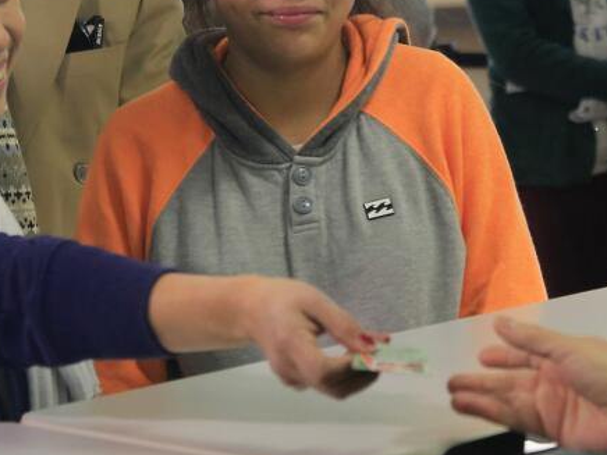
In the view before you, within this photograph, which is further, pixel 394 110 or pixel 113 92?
pixel 113 92

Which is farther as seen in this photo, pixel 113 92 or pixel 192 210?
pixel 113 92

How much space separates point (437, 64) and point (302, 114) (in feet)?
0.68

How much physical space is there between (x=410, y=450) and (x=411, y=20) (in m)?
2.64

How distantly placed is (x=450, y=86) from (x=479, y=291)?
271mm

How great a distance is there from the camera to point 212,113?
221cm

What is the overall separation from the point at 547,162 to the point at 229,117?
6.92ft

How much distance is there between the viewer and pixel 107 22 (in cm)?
286

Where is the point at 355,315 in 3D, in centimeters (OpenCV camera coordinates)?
(6, 11, 219)

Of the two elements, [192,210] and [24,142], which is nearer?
[192,210]

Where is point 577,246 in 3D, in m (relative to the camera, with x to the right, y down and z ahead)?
(0.65, 0.04, 4.28)

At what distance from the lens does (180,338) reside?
1516mm

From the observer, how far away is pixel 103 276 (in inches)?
61.5

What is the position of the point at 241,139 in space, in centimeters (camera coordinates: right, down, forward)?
(-7, -11, 221)

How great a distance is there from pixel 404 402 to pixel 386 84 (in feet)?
2.99

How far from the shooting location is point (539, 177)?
4215 millimetres

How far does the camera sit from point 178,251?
2.18m

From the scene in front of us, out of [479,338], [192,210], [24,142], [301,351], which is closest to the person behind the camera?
[301,351]

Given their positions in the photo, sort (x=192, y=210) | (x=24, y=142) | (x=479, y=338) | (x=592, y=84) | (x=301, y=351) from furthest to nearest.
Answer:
1. (x=592, y=84)
2. (x=24, y=142)
3. (x=192, y=210)
4. (x=479, y=338)
5. (x=301, y=351)

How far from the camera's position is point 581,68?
419cm

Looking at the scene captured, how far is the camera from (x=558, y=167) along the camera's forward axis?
4204mm

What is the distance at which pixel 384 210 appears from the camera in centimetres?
222

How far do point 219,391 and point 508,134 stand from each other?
271 centimetres
